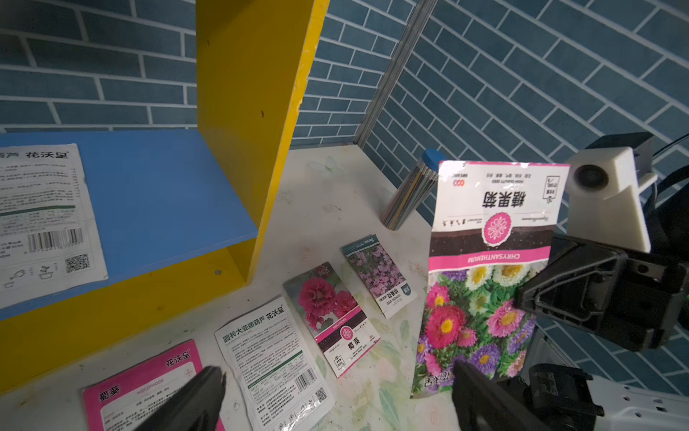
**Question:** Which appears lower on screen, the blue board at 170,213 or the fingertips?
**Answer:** In the picture, the fingertips appear lower than the blue board at 170,213.

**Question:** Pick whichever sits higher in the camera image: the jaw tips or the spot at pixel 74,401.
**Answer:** In the camera image, the jaw tips appear higher than the spot at pixel 74,401.

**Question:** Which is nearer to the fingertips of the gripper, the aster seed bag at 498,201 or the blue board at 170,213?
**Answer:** The aster seed bag is the closer one.

